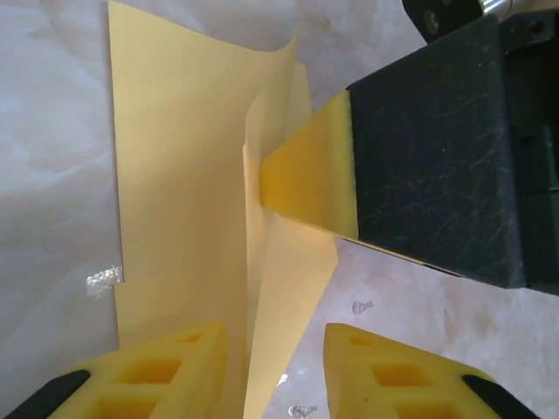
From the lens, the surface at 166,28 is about 5.3 inches away.
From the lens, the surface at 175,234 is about 4.7 inches away.
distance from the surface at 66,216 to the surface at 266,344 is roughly 3.3 inches
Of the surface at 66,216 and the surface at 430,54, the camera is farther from the surface at 66,216.
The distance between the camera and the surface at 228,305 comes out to 5.0 inches.
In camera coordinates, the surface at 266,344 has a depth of 5.2 inches.
